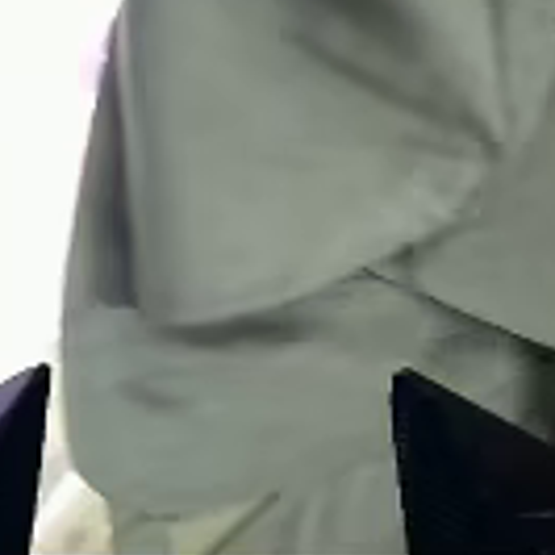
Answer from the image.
Estimate the camera's range to pixel 239,381. Tell me briefly. Pixel 239,381 is at a depth of 29.1 centimeters.
Pixel 219,402 and pixel 98,18: which one is nearer to the camera? Tell me briefly. Of pixel 98,18 and pixel 219,402, the one nearer the lens is pixel 98,18.
Taking pixel 264,214 as the closer one, how much farther is pixel 373,436? Tell me briefly. Behind pixel 264,214, at a greater camera distance, sits pixel 373,436, by 4.6 centimeters.
In this photo, does pixel 110,481 lie less than 20 centimeters from the point the shot was taken from? Yes or no? no
Check whether the distance from the camera to pixel 181,198 exceeds 19 centimeters. Yes or no? yes
